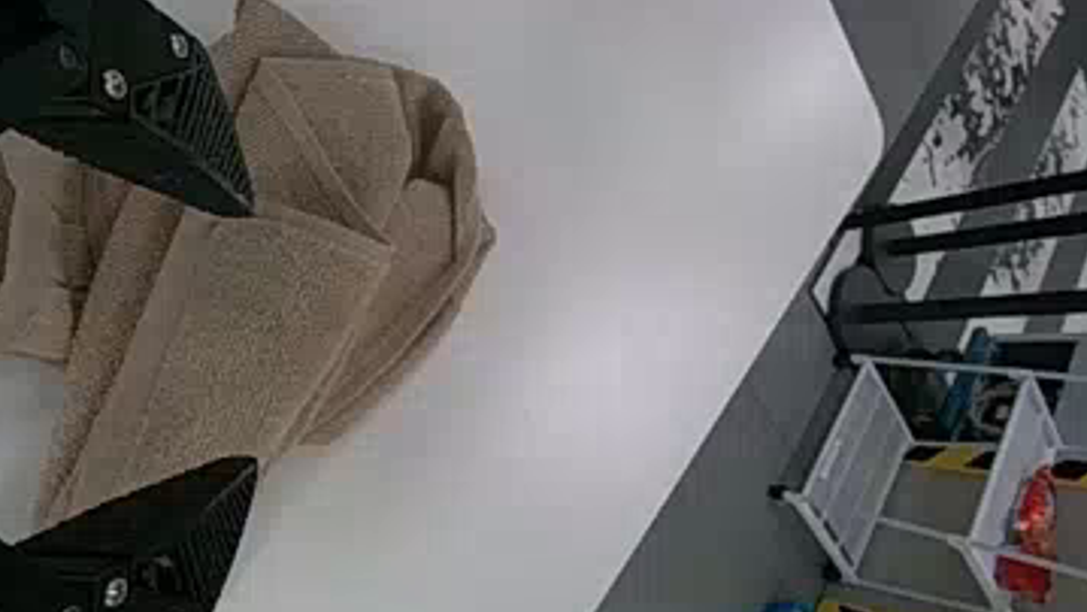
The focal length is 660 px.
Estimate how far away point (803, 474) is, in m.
1.95
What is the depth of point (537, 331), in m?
0.42
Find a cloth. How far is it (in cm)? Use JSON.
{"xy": [216, 355], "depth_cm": 29.0}
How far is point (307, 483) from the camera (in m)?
0.33
